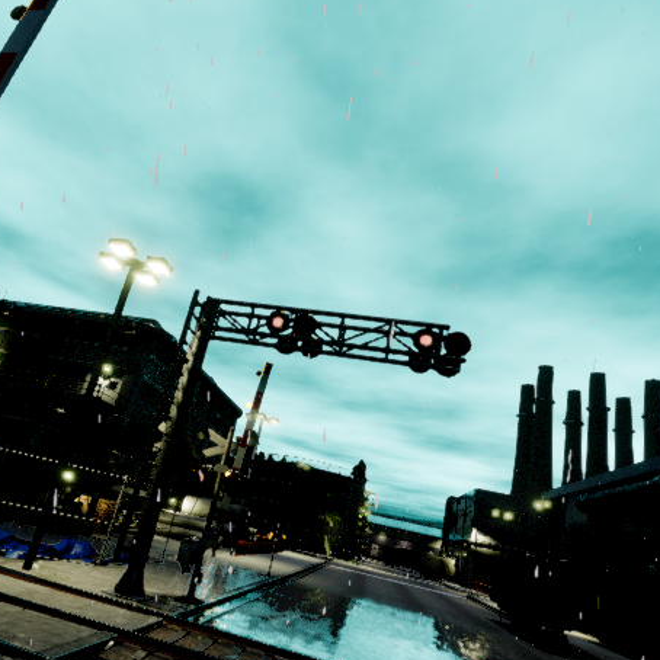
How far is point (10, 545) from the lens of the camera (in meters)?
13.4

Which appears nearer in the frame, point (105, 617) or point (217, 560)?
point (105, 617)

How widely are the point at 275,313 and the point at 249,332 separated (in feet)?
3.48

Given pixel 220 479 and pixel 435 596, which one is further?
pixel 435 596

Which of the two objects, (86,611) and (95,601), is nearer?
(86,611)

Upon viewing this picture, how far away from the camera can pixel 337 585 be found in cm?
2986

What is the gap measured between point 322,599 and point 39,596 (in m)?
15.3

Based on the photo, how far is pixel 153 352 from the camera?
1351 inches

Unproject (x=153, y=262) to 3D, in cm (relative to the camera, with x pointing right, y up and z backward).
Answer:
(-581, 212, -1488)

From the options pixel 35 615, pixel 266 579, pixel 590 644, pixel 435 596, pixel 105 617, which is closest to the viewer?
pixel 35 615

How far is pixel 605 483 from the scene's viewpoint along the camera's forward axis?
3259cm

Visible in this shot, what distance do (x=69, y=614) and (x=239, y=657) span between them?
11.7ft

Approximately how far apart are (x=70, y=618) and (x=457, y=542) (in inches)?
3135

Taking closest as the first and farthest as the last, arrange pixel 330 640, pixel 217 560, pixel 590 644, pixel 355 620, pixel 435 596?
1. pixel 330 640
2. pixel 355 620
3. pixel 217 560
4. pixel 590 644
5. pixel 435 596

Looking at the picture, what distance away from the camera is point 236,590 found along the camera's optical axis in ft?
52.3

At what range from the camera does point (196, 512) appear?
3998cm

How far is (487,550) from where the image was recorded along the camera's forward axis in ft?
235

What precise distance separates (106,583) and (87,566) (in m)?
2.54

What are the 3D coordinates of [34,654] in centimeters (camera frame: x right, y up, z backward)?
(-423, -465, -578)

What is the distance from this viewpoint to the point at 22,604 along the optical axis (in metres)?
8.09

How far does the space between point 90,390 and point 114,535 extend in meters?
18.0

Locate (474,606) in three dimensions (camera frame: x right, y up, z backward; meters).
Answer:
(12.08, -23.67, -38.70)

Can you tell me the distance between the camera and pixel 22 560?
42.7 feet
